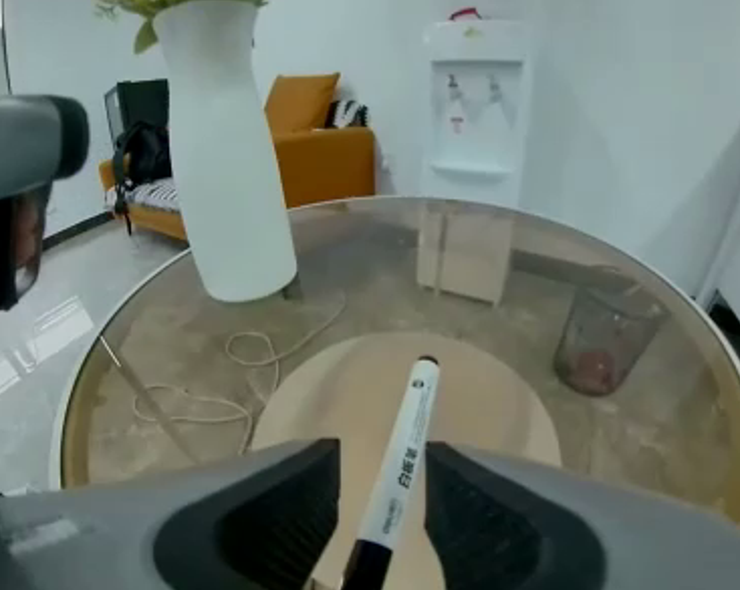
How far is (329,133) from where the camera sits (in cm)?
103.7

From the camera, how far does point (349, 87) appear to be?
1183 mm

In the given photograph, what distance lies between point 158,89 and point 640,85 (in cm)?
283.9

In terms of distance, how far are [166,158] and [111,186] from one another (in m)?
0.638

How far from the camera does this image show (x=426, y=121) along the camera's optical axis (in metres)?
0.809

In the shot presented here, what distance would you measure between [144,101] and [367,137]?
1874 mm

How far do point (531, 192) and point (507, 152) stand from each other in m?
0.362

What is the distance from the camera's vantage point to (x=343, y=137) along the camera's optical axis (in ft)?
3.617

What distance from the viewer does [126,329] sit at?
0.816 ft

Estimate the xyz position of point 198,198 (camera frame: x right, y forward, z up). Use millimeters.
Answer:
(-135, 216, 75)

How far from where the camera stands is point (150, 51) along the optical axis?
5.551ft

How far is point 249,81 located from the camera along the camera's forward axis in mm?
195

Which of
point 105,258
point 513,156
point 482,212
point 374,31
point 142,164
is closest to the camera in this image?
point 482,212

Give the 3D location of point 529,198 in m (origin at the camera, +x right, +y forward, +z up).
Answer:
(0.600, 1.033, 0.366)

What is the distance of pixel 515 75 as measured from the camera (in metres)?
0.620

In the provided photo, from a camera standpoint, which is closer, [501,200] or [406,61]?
[501,200]

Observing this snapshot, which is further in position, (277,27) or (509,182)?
(277,27)
